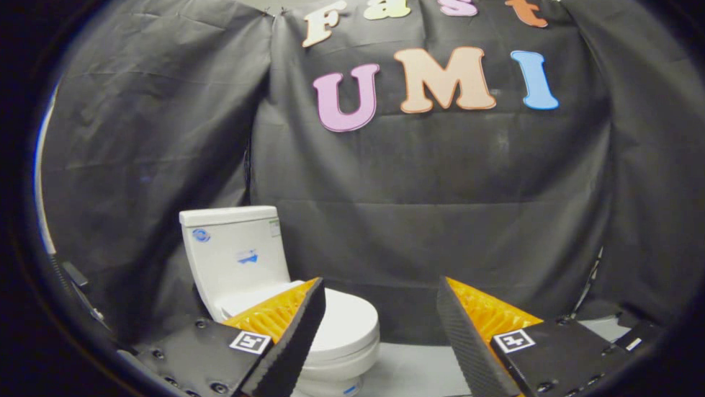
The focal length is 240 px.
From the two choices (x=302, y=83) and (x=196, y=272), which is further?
(x=302, y=83)

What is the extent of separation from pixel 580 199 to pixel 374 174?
0.80 meters

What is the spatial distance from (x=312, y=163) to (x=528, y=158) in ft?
2.66

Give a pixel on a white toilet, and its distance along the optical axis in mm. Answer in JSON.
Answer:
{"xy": [259, 282], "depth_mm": 678}

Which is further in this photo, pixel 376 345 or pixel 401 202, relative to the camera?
pixel 401 202

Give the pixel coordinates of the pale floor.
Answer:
[410,369]

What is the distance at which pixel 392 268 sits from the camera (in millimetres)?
832

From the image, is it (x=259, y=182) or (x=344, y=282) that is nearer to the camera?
(x=344, y=282)

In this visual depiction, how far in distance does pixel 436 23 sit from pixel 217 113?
99.6 cm

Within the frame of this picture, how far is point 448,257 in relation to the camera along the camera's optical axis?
0.76 m

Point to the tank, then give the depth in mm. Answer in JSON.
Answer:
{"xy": [234, 250], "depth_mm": 634}

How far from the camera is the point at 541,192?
2.039 feet

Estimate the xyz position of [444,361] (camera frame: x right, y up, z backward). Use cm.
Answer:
(30.4, -69.9, -61.7)

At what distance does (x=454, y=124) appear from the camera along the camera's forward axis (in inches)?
27.68

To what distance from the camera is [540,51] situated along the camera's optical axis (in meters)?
0.51

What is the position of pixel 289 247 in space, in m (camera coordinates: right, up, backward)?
(-0.279, -0.245, -0.994)

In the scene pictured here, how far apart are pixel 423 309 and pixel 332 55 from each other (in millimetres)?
1269

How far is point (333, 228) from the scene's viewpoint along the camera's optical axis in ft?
3.00

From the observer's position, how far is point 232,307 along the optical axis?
1.721 feet

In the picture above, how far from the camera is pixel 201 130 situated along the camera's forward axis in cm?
76.2
